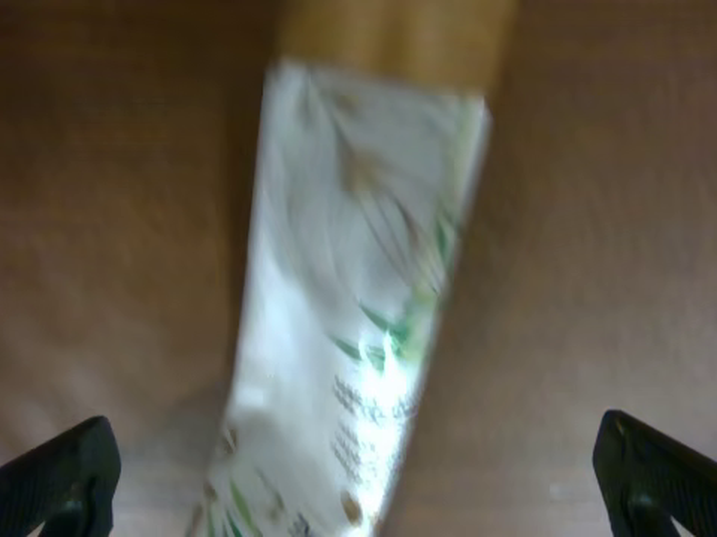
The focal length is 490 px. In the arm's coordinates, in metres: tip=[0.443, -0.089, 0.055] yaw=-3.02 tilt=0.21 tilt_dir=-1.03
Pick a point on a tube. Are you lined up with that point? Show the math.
Tube: pixel (374, 132)
Going straight down, the gripper lands at: (361, 402)
Gap right in the picture: about 0.003 m
Gap up in the picture: about 0.059 m
Picture right, in the arm's axes = (cos(yaw), sin(yaw)) = (cos(-3.02), sin(-3.02)) = (-0.993, -0.121)
Picture up, in the arm's axes = (-sin(yaw), cos(yaw)) = (0.121, -0.993)
Move = gap right * picture right + gap up * picture up = 0.003 * (-0.993, -0.121) + 0.059 * (0.121, -0.993) = (0.004, -0.059) m
Target = tip + move = (0.443, -0.089) + (0.004, -0.059) = (0.447, -0.148) m
Distance to move = sqrt(0.004^2 + (-0.059)^2) = 0.059 m
Lined up (within 0.02 m)? 0.059 >= 0.02, so no
